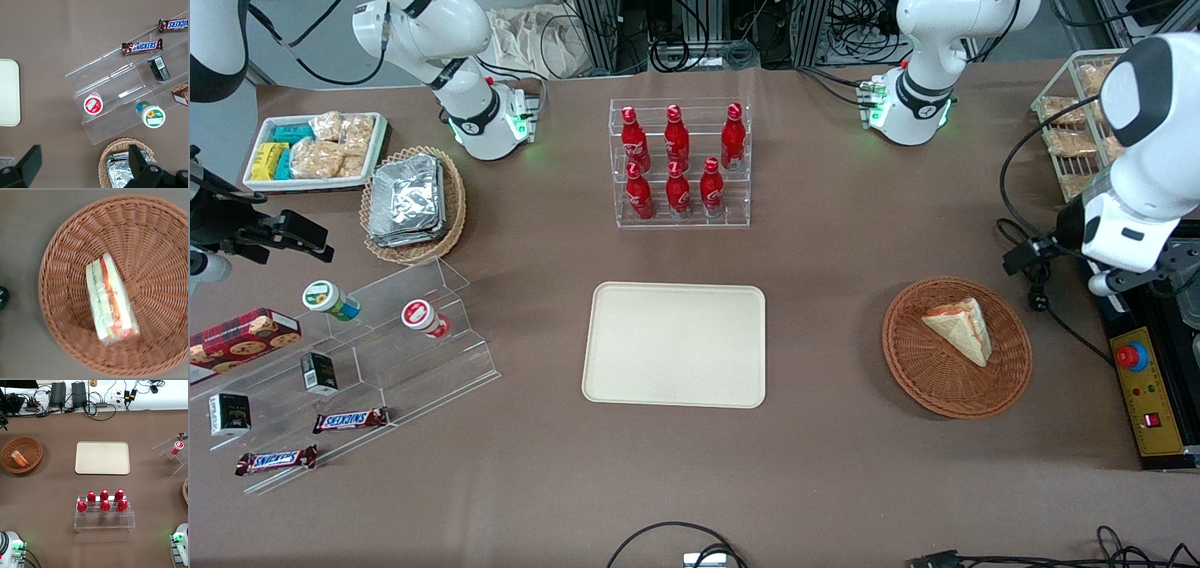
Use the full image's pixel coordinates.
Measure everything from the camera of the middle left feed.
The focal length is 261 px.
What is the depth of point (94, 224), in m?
0.423
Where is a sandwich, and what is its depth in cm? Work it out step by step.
Location: (111, 298)
Opposite edges: (89, 305), (126, 292)
Size in pixels = √((126 - 89)² + (305 - 292)²) = 39 px
Physical size ≈ 5.8 cm
Depth = focal length · physical size / size in pixels = 261 · 5.8 / 39 = 38.8 cm
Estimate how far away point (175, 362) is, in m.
0.436
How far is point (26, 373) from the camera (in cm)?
50.9
